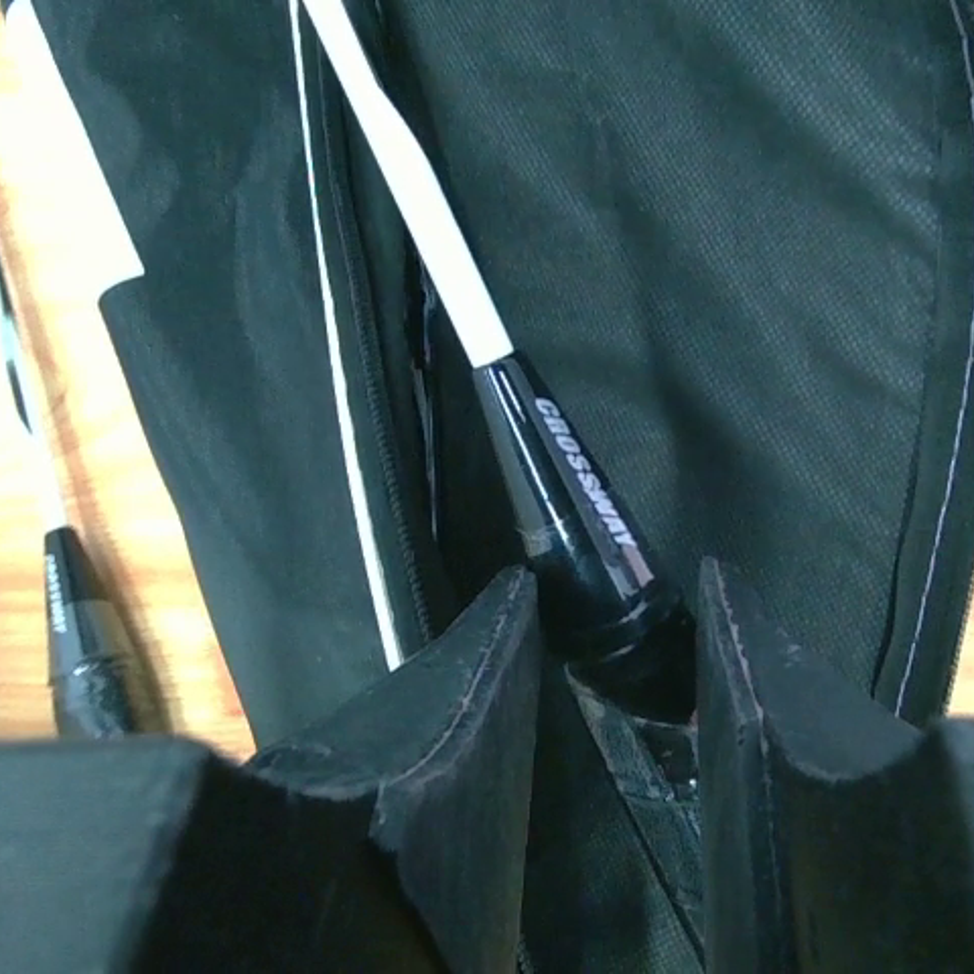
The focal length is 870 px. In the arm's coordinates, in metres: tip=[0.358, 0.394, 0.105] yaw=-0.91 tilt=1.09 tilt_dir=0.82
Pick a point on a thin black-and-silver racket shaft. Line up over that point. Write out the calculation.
Thin black-and-silver racket shaft: at (94, 680)
Spot straight below the gripper: (579, 587)
Gap right in the image ≈ -0.174 m
Gap up in the image ≈ -0.020 m
Image right, in the arm's axes = (cos(yaw), sin(yaw)) = (cos(-0.91), sin(-0.91)) = (0.614, -0.790)
Image up, in the arm's axes = (-sin(yaw), cos(yaw)) = (0.790, 0.614)
Move = gap right × image right + gap up × image up = -0.174 × (0.614, -0.790) + (-0.020) × (0.790, 0.614) = (-0.123, 0.125) m
Goal = tip + move = (0.358, 0.394) + (-0.123, 0.125) = (0.235, 0.519) m
Distance to move = √((-0.123)² + 0.125²) = 0.175 m
Already lined up (within 0.02 m)? 0.175 ≥ 0.02, so no
